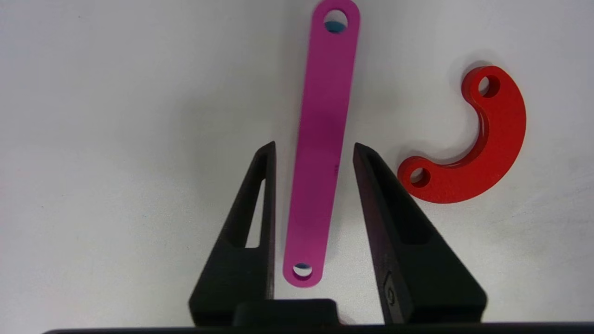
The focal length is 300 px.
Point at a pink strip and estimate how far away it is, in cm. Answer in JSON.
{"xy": [332, 47], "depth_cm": 12.7}
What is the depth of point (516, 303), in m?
0.17
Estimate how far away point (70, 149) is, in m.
0.14
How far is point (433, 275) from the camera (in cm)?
6.9
